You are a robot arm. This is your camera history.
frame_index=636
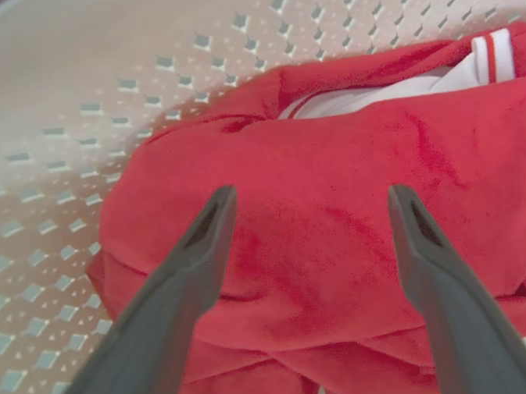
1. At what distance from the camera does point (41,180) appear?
Roughly 14.6 cm.
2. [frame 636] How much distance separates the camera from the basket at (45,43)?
Roughly 10.1 cm.
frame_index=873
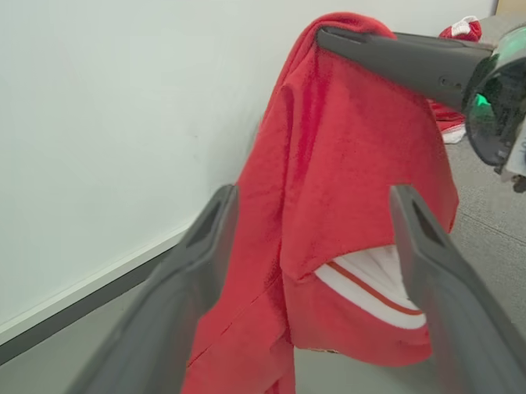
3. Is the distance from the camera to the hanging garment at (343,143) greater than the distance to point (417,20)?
No.
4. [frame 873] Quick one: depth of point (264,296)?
Roughly 23.1 cm.
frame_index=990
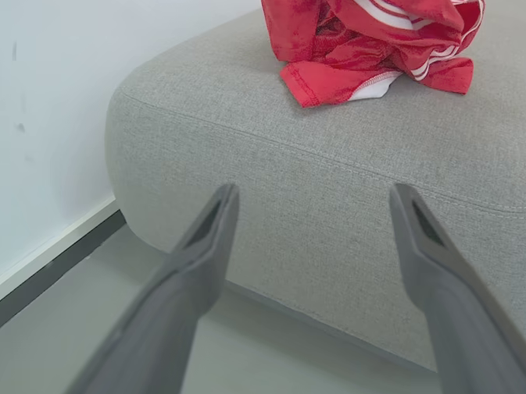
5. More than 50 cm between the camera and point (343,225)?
No.
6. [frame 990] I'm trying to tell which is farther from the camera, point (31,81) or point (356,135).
Point (31,81).
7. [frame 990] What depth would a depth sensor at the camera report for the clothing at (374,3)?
Roughly 33.1 cm.
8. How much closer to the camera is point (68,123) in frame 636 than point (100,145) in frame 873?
49.0 cm.
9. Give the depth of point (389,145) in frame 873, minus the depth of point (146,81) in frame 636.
5.7 cm.
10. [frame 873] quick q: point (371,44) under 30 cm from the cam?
Yes.
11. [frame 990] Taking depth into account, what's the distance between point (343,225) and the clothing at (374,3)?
Roughly 21.2 cm.
